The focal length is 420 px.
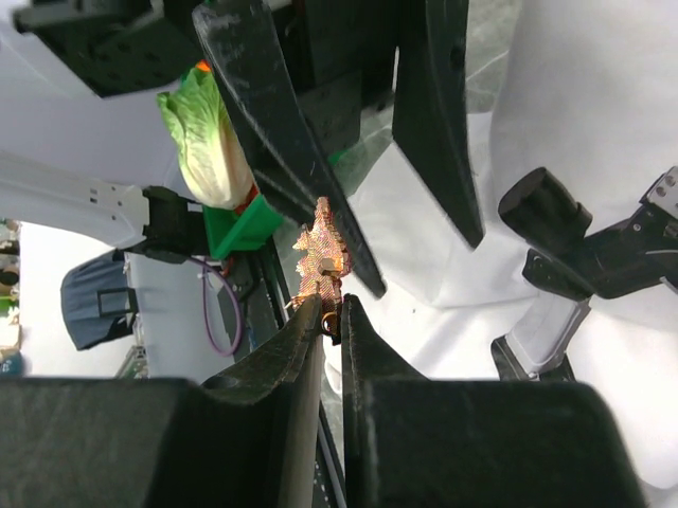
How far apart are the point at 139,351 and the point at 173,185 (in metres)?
0.372

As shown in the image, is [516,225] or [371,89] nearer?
[371,89]

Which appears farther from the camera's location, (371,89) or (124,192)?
(124,192)

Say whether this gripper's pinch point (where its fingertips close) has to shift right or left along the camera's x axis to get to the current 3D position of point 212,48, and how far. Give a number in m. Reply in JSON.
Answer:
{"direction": "left", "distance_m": 0.034}

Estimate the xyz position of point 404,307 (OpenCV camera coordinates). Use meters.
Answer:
(0.048, 0.047, 0.349)

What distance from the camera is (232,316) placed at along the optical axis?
0.592 metres

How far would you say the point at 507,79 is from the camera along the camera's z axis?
19.5cm

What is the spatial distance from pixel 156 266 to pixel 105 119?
1.003 ft

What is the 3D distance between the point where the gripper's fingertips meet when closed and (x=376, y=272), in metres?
0.035

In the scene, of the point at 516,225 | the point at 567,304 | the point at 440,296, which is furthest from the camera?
the point at 440,296

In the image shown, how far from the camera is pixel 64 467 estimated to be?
0.097ft

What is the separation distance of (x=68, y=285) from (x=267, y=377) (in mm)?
1630

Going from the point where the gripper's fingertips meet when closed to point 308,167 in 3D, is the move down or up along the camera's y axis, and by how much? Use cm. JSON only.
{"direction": "up", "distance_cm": 5.0}

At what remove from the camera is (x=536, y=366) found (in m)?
0.270

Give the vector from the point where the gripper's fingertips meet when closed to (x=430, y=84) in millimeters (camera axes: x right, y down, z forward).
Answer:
(38, -84, 14)

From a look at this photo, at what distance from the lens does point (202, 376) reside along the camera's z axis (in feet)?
2.164

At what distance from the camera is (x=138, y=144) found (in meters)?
0.770

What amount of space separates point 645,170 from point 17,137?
0.828 meters

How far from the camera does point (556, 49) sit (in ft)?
0.552

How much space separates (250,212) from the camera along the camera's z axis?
455mm

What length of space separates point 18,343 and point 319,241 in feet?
8.524

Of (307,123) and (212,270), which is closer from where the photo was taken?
(307,123)

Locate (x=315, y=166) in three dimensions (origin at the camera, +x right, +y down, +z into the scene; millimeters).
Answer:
(-12, -32, 158)

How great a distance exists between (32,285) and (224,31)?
8.465 feet

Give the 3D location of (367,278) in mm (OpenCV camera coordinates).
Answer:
(8, 11, 177)

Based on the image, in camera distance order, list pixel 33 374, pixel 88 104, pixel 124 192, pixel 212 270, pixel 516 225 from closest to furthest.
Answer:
pixel 516 225, pixel 124 192, pixel 212 270, pixel 88 104, pixel 33 374

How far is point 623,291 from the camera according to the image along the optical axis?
20.0 cm
